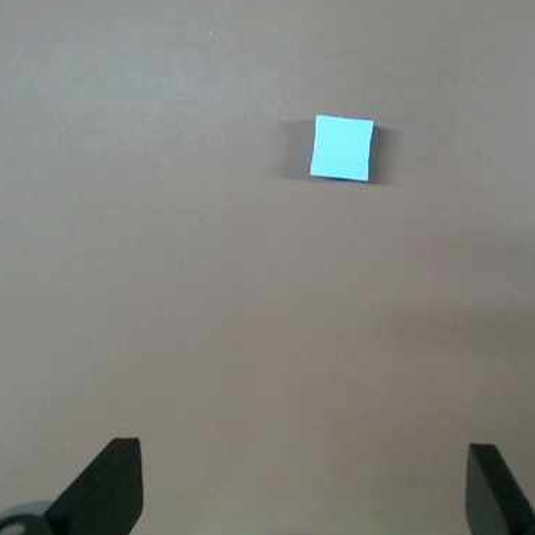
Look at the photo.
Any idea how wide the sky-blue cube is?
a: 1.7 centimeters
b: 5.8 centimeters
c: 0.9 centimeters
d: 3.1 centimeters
b: 5.8 centimeters
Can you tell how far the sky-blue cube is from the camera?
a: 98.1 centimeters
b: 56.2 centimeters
b: 56.2 centimeters
